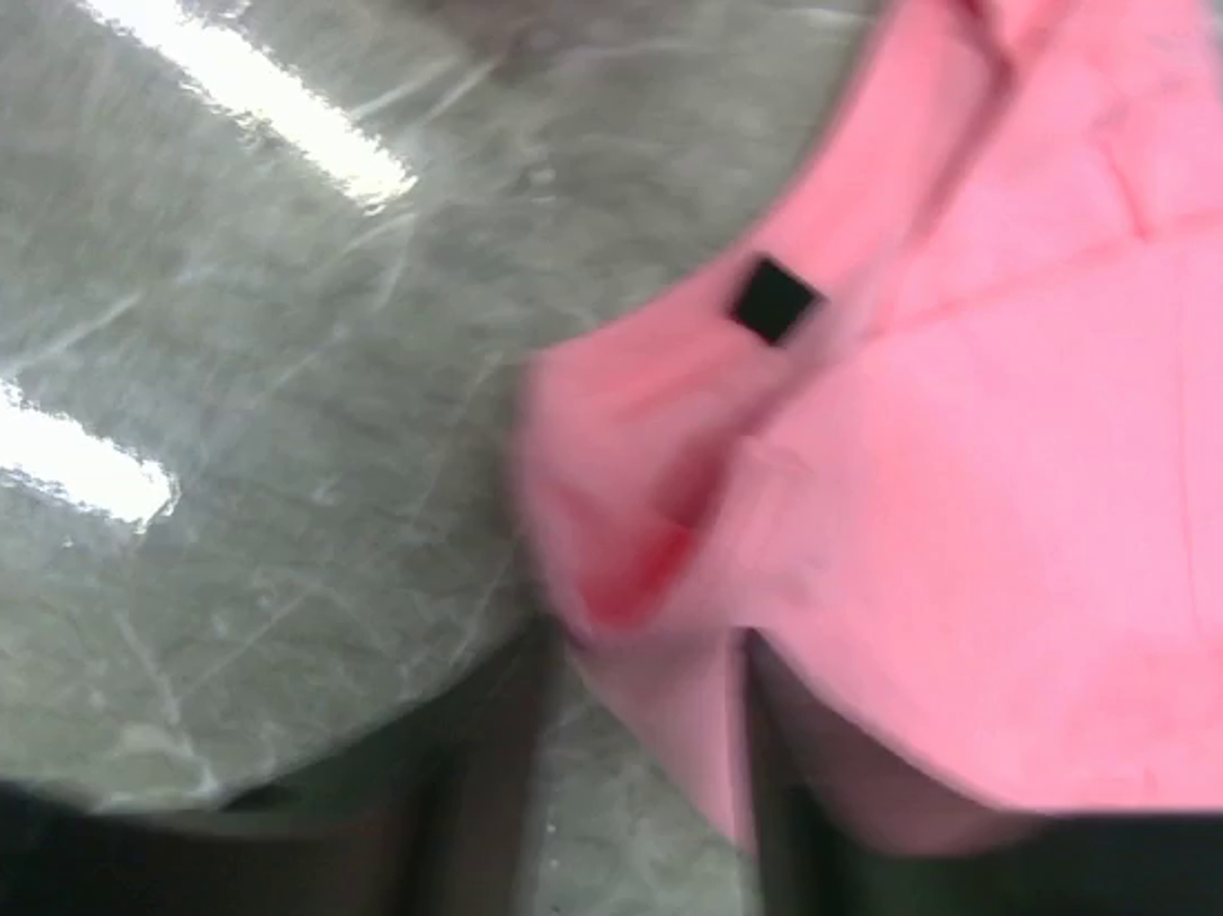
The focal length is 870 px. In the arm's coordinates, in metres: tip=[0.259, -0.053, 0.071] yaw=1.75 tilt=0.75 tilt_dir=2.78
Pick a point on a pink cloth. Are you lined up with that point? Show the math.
Pink cloth: pixel (1032, 501)
Spot straight below the gripper: (547, 561)
Offset right in the image ≈ 0.143 m
Offset up in the image ≈ 0.004 m
Image right, in the arm's axes = (cos(yaw), sin(yaw)) = (cos(1.75), sin(1.75)) = (-0.178, 0.984)
Image up, in the arm's axes = (-sin(yaw), cos(yaw)) = (-0.984, -0.178)
Move = offset right * image right + offset up * image up = 0.143 * (-0.178, 0.984) + 0.004 * (-0.984, -0.178) = (-0.029, 0.140) m
New position = tip + move = (0.259, -0.053) + (-0.029, 0.140) = (0.230, 0.087) m
Distance to move = sqrt((-0.029)^2 + 0.140^2) = 0.143 m
Lined up (within 0.02 m)? 0.143 >= 0.02, so no
